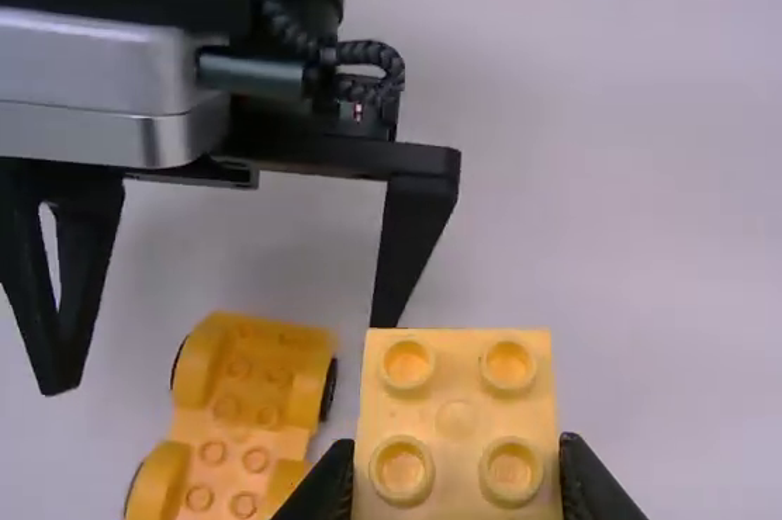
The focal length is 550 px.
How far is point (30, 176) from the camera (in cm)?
15.0
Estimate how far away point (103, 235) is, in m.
0.186
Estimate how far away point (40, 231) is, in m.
0.155
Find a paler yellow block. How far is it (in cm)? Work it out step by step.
Pixel: (457, 506)
Edge pixels: (355, 463), (557, 463)
Size in pixels = 557 - 355 = 202 px
Real size ≈ 3.2 cm
Distance = focal length · real size / size in pixels = 550 · 3.2 / 202 = 8.7 cm
